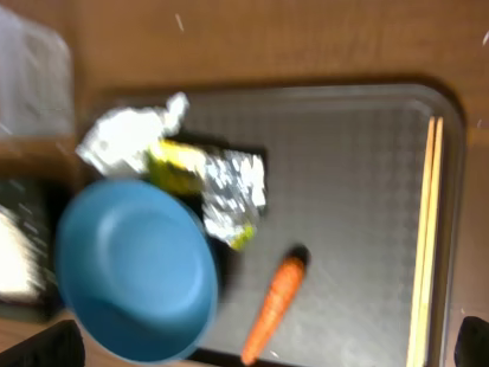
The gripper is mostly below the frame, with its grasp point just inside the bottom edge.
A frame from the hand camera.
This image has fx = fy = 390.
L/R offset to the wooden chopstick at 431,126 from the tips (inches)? Right 5.8 in.
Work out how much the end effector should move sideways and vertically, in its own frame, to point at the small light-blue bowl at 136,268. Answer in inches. Left 6.0 in, down 7.2 in.
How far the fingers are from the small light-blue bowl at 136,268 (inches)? Approx. 15.7 in.
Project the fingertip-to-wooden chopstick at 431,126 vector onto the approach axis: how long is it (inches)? Approx. 10.4 in.
